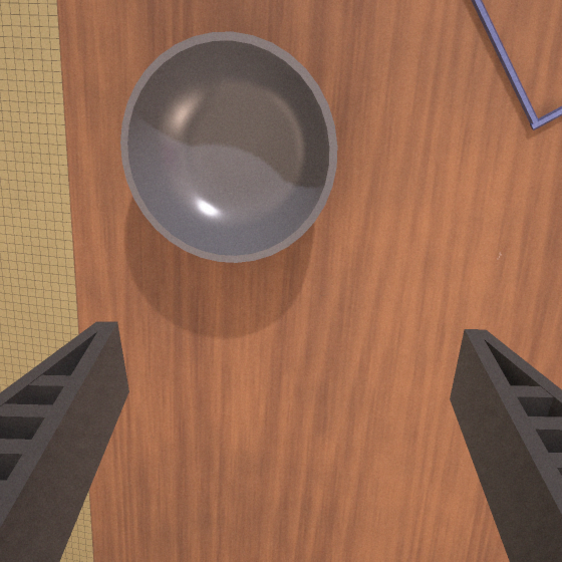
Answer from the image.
closest to lens, pixel (23, 220) or the bowl at (229, 147) = bowl at (229, 147)
closest to lens, pixel (464, 540) or the hex key at (511, 70) = hex key at (511, 70)
closest to lens, pixel (36, 333) or pixel (227, 137) = pixel (227, 137)
